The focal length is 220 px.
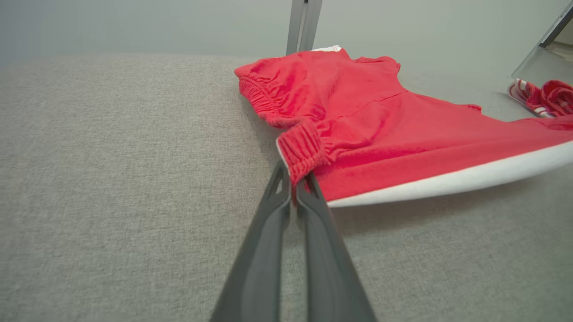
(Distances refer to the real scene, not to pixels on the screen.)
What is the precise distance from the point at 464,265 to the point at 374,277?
0.075 meters

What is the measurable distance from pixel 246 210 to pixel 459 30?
37.03 inches

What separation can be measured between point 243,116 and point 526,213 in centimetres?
29.1

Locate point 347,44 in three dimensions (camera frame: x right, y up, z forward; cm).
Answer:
(18.5, 33.6, 67.6)

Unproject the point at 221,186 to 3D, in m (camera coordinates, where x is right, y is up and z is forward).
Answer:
(-0.051, -0.026, 0.169)

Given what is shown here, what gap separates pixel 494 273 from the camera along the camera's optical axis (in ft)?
0.513

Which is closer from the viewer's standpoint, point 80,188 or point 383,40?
point 80,188

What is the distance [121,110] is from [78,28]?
531mm

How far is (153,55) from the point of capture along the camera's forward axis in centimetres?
32.1

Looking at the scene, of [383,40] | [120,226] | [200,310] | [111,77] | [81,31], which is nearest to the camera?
[200,310]

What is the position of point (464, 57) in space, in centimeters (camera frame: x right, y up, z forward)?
(65.6, 35.6, 79.0)

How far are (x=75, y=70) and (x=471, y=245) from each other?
1.532 feet

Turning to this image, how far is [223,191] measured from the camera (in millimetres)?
167

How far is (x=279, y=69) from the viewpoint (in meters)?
0.238

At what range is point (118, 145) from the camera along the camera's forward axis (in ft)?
0.605

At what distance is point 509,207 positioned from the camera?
0.198 m

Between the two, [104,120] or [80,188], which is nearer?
[80,188]

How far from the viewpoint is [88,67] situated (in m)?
0.274

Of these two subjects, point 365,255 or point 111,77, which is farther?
point 111,77

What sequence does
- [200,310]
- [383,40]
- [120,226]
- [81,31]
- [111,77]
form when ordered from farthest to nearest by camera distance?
[383,40], [81,31], [111,77], [120,226], [200,310]

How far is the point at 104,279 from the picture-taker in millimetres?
120

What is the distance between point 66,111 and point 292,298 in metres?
0.269

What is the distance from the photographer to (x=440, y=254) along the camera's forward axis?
0.159m
